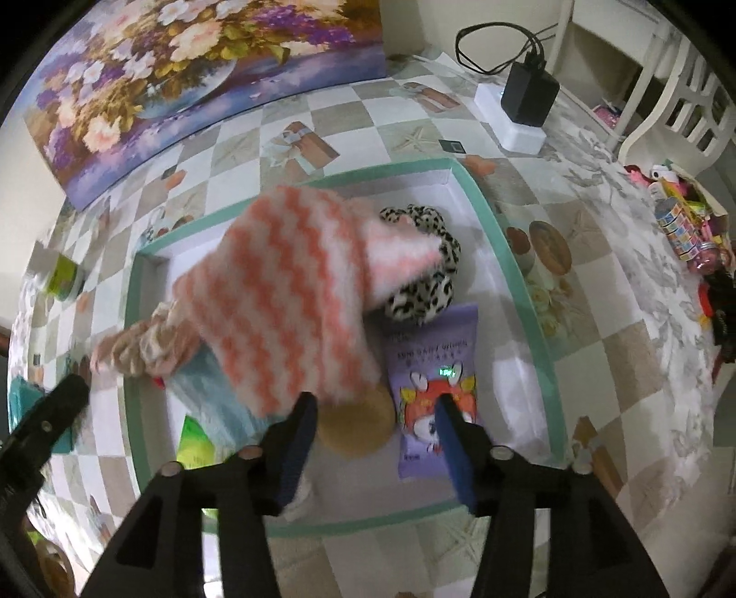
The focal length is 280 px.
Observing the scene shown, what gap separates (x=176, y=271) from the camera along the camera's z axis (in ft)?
0.686

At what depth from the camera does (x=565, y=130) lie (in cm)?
25.8

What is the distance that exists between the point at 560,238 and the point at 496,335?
0.400ft

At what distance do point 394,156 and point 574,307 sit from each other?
209mm

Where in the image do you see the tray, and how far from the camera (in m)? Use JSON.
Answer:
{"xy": [515, 275], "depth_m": 0.167}

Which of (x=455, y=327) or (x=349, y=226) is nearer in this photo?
(x=349, y=226)

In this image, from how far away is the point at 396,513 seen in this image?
5.50 inches

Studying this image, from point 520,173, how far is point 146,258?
0.376 metres

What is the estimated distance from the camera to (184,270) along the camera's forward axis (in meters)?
0.209

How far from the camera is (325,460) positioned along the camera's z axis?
0.537 ft

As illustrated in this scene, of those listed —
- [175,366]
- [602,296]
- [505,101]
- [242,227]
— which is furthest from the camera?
[505,101]

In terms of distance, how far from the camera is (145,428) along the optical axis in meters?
0.161

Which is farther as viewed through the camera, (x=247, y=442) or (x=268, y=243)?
(x=247, y=442)

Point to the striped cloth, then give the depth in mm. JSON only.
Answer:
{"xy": [285, 294], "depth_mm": 128}

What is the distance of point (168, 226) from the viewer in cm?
23.0

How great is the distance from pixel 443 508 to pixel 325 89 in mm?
466

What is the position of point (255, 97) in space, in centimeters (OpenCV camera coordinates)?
(-16.4, -31.8, 27.5)

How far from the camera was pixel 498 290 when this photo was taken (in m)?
0.186

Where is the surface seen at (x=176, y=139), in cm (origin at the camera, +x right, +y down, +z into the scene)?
(-29.7, -27.9, 28.0)
